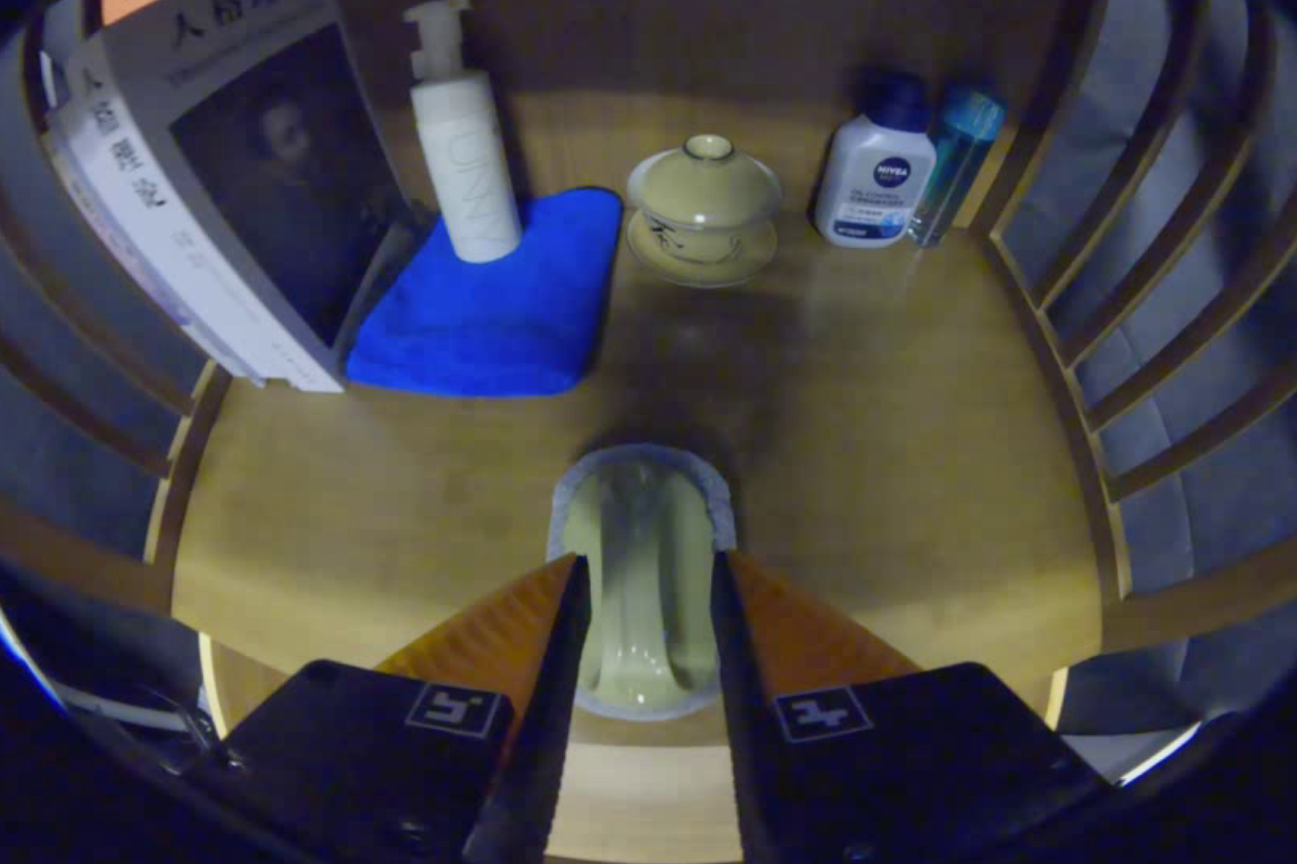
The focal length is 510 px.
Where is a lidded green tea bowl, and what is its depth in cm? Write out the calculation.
Pixel: (704, 196)
Endpoints: (625, 207), (776, 213)
Apparent size = sqrt((776 - 625)^2 + (213 - 207)^2) = 151 px
Physical size ≈ 7.6 cm
Depth = focal length * physical size / apparent size = 510 * 7.6 / 151 = 25.7 cm
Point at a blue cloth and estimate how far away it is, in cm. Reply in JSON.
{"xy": [502, 304], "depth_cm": 25.3}
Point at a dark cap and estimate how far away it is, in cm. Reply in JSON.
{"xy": [899, 104], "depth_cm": 21.2}
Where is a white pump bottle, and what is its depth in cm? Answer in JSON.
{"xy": [462, 153], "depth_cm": 23.0}
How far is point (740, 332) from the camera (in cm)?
26.5
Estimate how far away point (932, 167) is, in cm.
24.2
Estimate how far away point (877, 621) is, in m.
0.175
